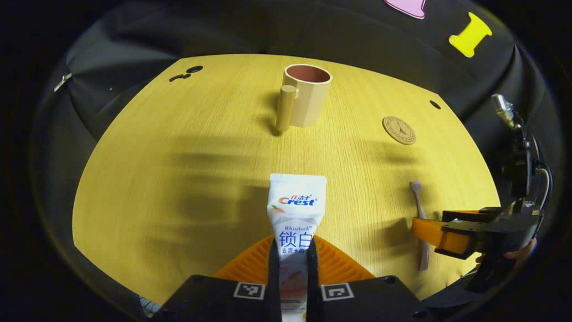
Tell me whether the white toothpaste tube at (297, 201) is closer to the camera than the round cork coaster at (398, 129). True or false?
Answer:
true
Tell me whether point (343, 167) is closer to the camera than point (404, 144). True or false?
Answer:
true
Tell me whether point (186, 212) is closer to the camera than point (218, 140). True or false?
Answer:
true
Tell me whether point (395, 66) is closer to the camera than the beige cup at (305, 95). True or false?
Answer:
false
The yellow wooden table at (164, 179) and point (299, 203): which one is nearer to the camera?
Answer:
point (299, 203)
